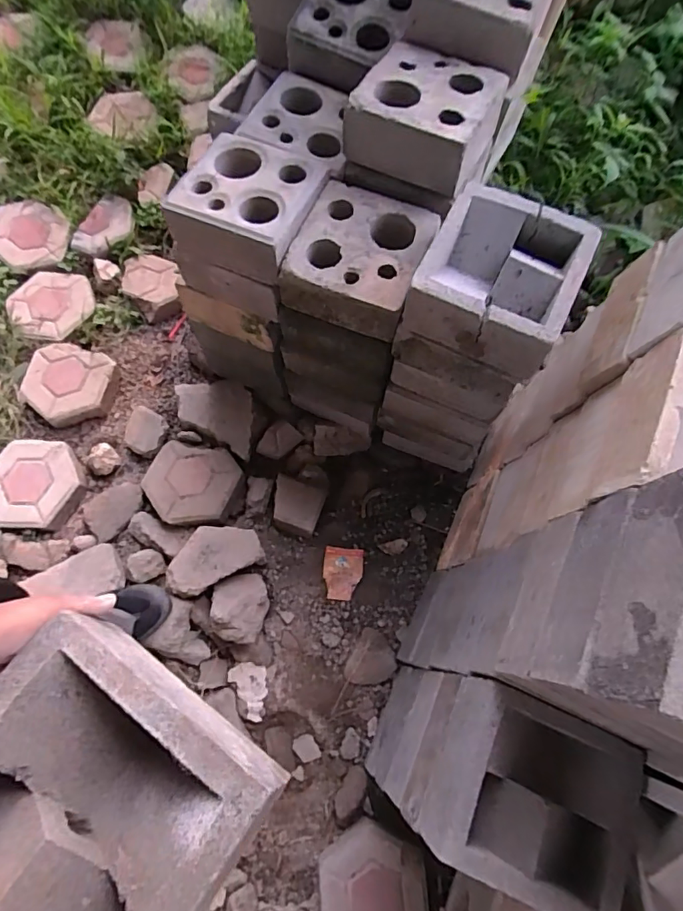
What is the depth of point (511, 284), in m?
0.676
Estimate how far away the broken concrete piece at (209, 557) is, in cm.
108.7
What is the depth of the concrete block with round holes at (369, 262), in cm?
82.7
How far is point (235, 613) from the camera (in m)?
1.012
